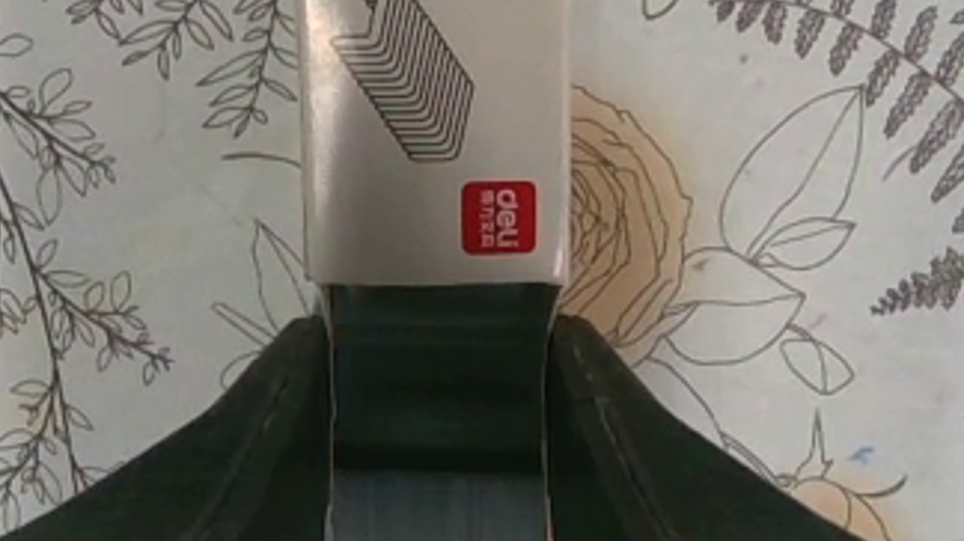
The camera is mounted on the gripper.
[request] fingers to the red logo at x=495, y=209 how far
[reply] The red logo at x=495, y=209 is 2.4 cm away.
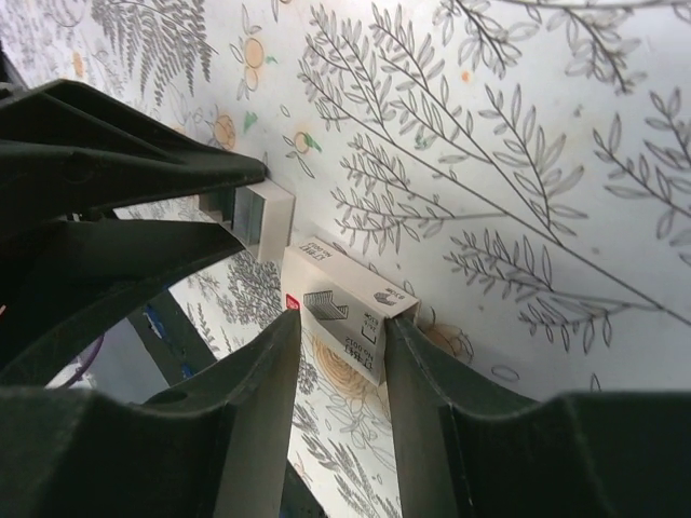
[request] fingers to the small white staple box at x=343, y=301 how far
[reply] The small white staple box at x=343, y=301 is 0.8 cm away.
